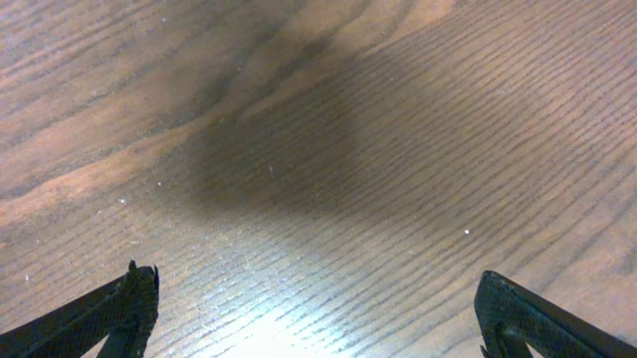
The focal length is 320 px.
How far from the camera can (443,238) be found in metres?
0.177

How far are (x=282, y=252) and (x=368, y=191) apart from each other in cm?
5.7

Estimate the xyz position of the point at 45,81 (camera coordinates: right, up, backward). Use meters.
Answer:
(-0.148, 0.053, -0.175)

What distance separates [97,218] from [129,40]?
10.0cm

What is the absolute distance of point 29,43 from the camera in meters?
0.177

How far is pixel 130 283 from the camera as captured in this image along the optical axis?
0.082 meters

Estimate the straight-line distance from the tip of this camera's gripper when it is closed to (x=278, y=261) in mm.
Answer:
80

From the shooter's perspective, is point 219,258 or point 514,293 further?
point 219,258

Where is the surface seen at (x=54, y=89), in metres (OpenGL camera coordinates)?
(-0.143, 0.049, -0.175)

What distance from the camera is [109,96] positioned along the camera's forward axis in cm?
17.6

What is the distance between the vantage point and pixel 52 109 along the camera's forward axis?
0.571ft

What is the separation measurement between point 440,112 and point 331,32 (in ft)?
0.254

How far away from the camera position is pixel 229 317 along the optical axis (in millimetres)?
168

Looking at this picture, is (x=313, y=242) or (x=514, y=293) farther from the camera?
(x=313, y=242)

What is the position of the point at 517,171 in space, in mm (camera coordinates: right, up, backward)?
(114, 3, -182)

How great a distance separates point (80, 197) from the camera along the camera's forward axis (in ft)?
0.559

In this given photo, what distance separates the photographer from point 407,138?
18.1cm

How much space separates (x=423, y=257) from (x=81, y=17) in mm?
233

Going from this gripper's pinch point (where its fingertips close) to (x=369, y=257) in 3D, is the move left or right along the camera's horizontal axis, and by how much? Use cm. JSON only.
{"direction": "right", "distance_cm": 2.9}

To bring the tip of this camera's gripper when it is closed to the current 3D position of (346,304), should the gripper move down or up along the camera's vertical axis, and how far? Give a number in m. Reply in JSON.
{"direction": "down", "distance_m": 0.033}

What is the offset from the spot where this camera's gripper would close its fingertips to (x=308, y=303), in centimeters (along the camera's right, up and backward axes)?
(-0.4, -3.2, -7.6)

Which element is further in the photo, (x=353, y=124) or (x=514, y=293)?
(x=353, y=124)

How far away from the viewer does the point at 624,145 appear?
18.6 centimetres

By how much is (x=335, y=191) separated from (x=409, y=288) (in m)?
0.066

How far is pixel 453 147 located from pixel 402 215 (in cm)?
4.8
